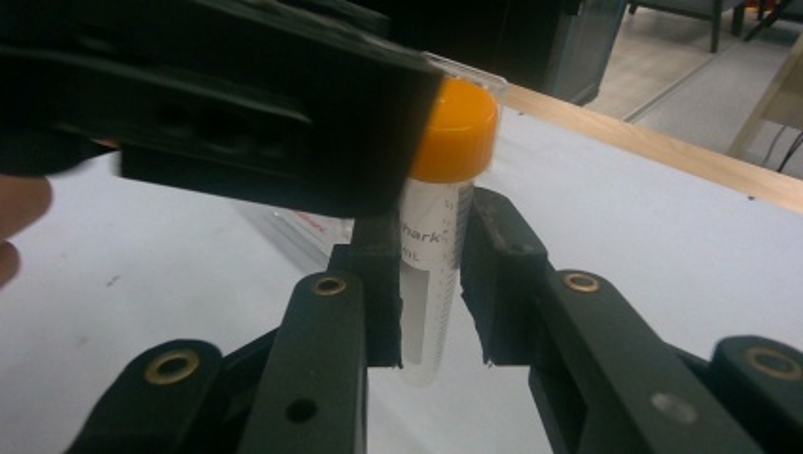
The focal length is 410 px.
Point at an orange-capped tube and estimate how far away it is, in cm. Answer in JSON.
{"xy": [455, 148], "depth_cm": 6.8}
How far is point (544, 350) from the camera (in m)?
0.079
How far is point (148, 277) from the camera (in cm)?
24.2
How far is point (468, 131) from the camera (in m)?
0.066
